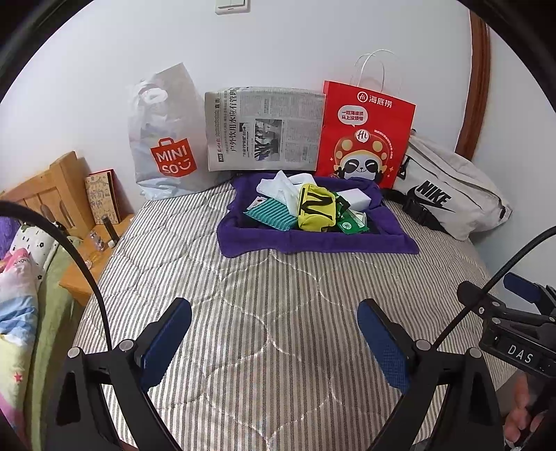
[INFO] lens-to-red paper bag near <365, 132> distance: 43.3cm.
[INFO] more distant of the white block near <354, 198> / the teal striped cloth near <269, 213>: The white block.
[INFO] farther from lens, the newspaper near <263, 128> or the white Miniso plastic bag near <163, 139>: The newspaper.
